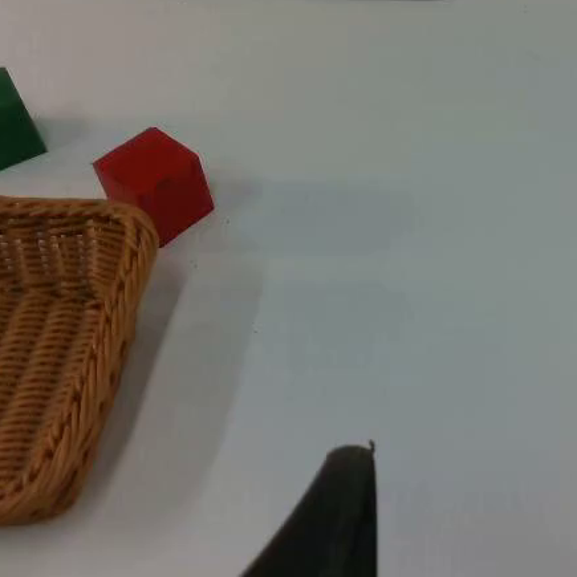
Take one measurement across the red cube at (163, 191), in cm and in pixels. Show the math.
Real size: about 6.7 cm
Edges: (126, 141), (189, 226)
Size in the image = sqrt((189 - 126)^2 + (226 - 141)^2) = 106 px
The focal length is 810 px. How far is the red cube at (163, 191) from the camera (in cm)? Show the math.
Depth = focal length * real size / size in the image = 810 * 6.7 / 106 = 51.2 cm
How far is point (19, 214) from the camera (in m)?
0.476
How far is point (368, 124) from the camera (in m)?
0.613
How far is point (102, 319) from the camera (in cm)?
41.6
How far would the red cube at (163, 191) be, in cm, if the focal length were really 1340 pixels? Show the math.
Depth = focal length * real size / size in the image = 1340 * 6.7 / 106 = 84.7 cm
